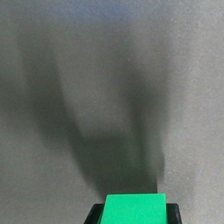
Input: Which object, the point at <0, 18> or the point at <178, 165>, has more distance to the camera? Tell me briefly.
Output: It would be the point at <178, 165>.
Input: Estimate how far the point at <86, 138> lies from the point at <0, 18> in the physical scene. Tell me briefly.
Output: I'd say 7.2 centimeters.
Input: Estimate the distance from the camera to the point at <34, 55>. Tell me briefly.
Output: I'd say 14.1 centimeters.
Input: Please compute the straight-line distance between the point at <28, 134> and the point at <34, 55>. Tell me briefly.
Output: Just about 4.5 centimeters.
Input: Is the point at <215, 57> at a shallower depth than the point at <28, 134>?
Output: Yes
